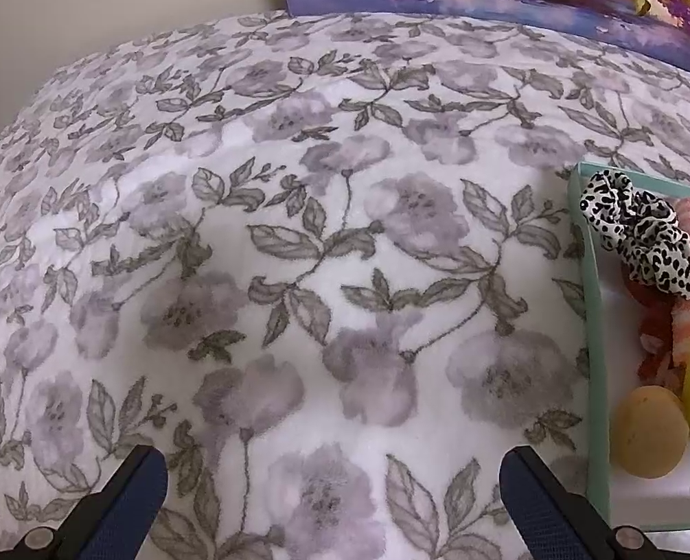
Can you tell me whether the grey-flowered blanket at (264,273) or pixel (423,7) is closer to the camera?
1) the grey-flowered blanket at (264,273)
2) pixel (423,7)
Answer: 1)
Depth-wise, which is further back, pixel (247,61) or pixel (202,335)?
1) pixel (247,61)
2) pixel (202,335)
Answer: 1)
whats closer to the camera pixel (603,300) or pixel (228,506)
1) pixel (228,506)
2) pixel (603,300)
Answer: 1)
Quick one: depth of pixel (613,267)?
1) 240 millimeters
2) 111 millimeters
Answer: 1)
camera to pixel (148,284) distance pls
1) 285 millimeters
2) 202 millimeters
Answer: 1)
